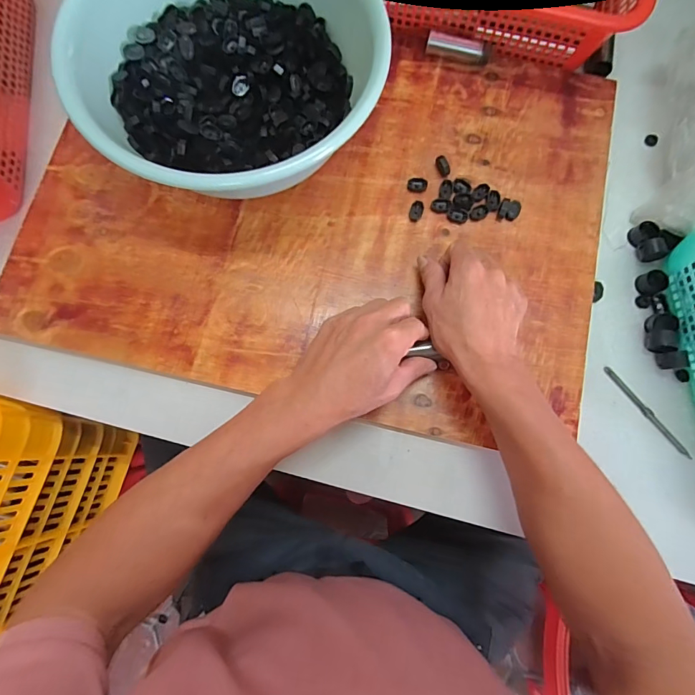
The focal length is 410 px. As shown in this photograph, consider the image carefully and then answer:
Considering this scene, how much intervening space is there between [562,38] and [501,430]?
434 mm

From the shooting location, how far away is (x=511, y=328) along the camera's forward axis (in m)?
0.37

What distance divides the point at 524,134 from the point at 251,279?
0.35 m

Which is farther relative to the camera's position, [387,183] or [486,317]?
[387,183]

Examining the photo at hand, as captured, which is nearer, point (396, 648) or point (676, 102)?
point (396, 648)

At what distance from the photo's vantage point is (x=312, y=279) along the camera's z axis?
1.420 feet

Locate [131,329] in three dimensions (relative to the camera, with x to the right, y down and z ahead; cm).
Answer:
(-22.0, -1.9, 41.6)

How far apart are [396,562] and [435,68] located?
1.943 feet

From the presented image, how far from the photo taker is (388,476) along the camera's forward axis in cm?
40.8

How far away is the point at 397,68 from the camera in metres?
0.49

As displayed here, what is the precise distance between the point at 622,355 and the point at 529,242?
15.5 cm

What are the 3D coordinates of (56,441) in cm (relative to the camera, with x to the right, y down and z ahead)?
(-33.7, 10.9, 47.3)

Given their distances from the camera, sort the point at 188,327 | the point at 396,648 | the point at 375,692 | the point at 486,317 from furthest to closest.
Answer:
the point at 188,327
the point at 486,317
the point at 396,648
the point at 375,692

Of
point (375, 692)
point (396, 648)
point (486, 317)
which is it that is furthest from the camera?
point (486, 317)

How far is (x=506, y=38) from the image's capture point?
0.47 meters

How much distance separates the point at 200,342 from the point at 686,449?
0.51 m

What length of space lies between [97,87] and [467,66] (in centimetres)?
40.5

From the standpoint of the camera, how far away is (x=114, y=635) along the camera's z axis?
299mm

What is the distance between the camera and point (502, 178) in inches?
18.06

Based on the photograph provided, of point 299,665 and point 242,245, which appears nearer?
point 299,665

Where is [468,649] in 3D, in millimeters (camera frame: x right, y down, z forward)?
(96, 239, 324)

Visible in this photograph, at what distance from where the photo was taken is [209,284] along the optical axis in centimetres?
42.9

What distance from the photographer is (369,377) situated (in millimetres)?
326
